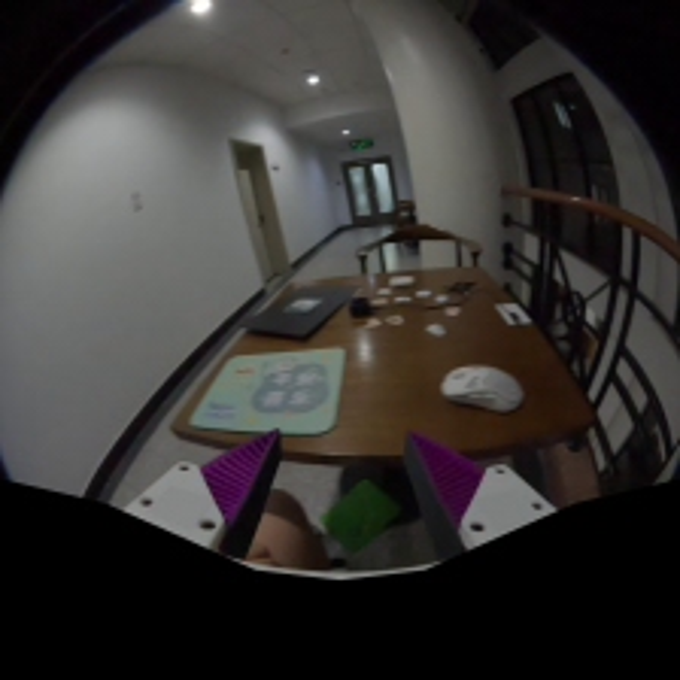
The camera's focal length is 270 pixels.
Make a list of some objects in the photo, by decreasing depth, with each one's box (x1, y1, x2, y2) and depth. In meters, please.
- wooden chair: [355, 225, 483, 273]; 1.447 m
- green object: [322, 480, 401, 552]; 0.834 m
- black laptop: [243, 285, 358, 340]; 0.696 m
- white card: [498, 304, 531, 325]; 0.522 m
- light green mouse pad: [191, 349, 346, 434]; 0.438 m
- white computer mouse: [440, 367, 525, 413]; 0.313 m
- small white piece: [124, 461, 228, 549]; 0.068 m

